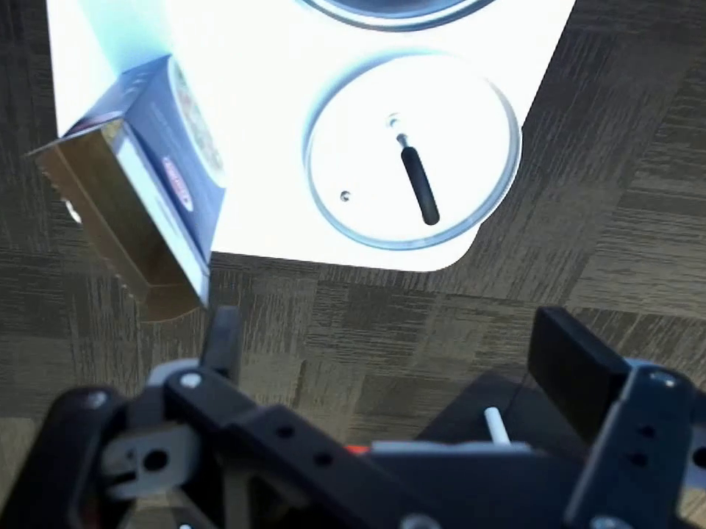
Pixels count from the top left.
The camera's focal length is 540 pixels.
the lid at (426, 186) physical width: 16.1 cm
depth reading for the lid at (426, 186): 34.9 cm
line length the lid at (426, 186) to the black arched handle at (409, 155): 2.3 cm
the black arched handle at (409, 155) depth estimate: 35.1 cm
